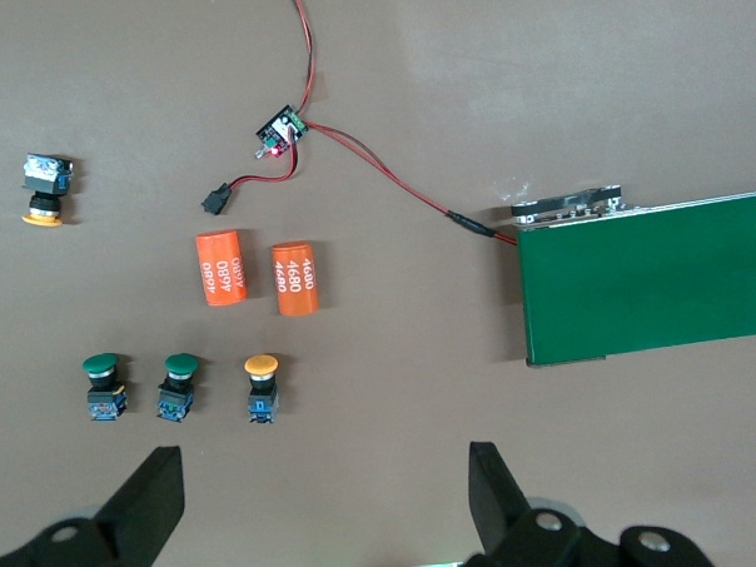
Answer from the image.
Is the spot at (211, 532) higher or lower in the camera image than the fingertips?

lower

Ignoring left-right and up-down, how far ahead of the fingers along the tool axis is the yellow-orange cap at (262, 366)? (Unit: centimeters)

40.9 cm

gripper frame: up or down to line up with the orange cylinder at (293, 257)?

up

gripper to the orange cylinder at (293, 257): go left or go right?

left

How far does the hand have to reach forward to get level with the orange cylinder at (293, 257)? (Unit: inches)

15.0 in

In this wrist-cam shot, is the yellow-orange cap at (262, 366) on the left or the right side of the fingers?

left

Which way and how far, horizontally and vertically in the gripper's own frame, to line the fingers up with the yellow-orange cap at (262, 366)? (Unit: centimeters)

left: 10.7 cm; down: 8.6 cm

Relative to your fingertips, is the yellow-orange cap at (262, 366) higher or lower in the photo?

higher

